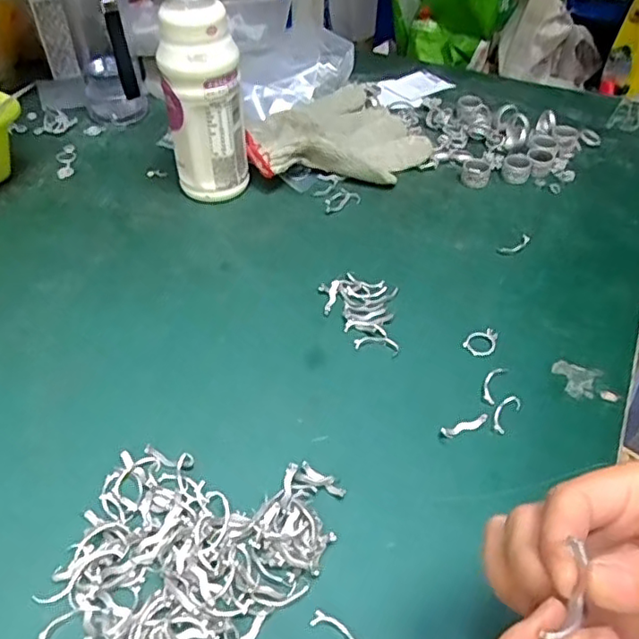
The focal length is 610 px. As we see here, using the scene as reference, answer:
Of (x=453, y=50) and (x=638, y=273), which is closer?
(x=638, y=273)

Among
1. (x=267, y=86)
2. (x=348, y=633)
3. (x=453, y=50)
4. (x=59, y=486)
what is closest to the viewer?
(x=348, y=633)

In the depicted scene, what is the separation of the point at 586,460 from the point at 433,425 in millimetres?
97

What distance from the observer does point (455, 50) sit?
5.164 ft

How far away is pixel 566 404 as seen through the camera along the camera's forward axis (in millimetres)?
420

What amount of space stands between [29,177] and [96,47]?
0.18 meters

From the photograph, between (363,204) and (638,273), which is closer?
(638,273)

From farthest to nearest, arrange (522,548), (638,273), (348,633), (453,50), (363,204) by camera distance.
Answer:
1. (453,50)
2. (363,204)
3. (638,273)
4. (348,633)
5. (522,548)

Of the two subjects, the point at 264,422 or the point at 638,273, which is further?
the point at 638,273

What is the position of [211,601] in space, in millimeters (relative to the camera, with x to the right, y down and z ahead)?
(-56, 147, 318)

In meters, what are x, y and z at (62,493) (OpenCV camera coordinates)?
(-0.154, 0.104, 0.366)

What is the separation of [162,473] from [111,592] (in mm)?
73

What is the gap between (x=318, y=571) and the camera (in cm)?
33.1

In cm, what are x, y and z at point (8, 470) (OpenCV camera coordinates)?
(-19.2, 9.3, 37.7)

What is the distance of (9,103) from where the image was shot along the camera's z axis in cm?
55.7

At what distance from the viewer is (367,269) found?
1.660ft

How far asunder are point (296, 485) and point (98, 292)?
0.24 metres

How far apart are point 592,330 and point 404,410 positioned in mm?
171

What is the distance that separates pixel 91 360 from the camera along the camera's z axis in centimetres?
44.4

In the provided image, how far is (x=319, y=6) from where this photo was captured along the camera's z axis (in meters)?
0.72

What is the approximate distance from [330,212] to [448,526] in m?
0.32

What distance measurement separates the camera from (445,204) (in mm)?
578

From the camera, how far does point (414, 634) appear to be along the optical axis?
0.31m
